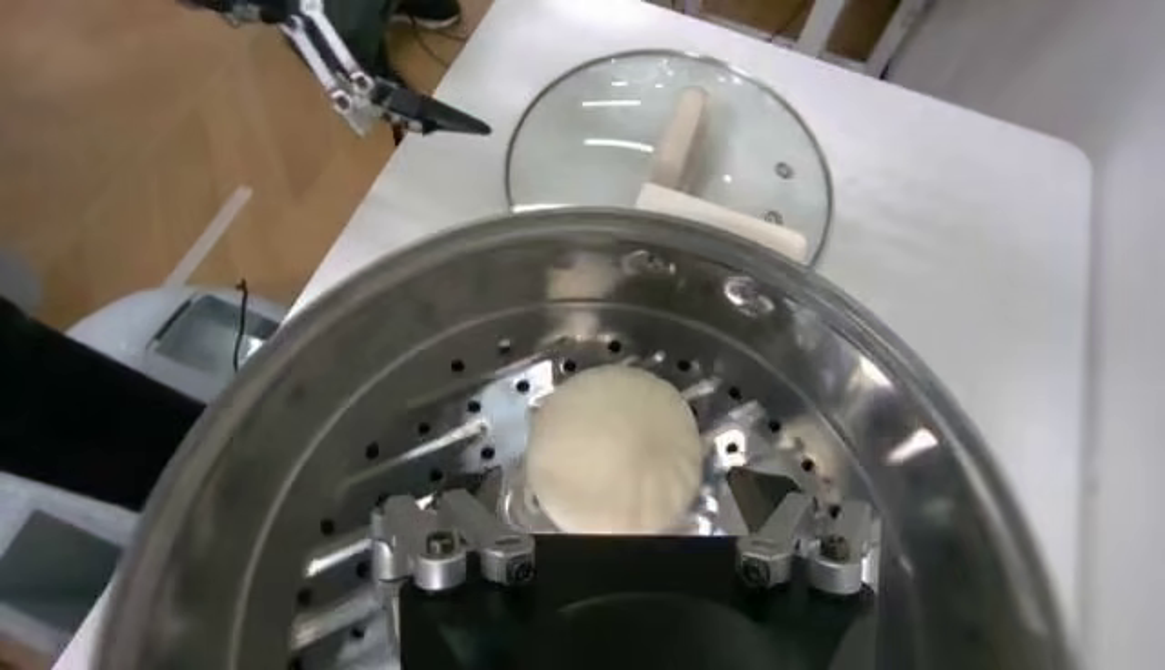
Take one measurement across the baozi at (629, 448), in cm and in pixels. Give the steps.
Actual size: about 7.4 cm
Edges: (526, 448), (703, 448)
Apparent size = 703 - 526 = 177 px
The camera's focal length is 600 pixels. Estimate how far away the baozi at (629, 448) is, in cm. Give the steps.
Depth = focal length * actual size / apparent size = 600 * 7.4 / 177 = 25.1 cm
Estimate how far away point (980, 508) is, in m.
0.205
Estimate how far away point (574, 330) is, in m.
0.300
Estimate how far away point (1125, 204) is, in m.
0.508
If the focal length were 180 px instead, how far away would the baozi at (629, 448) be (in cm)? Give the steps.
Depth = focal length * actual size / apparent size = 180 * 7.4 / 177 = 7.5 cm
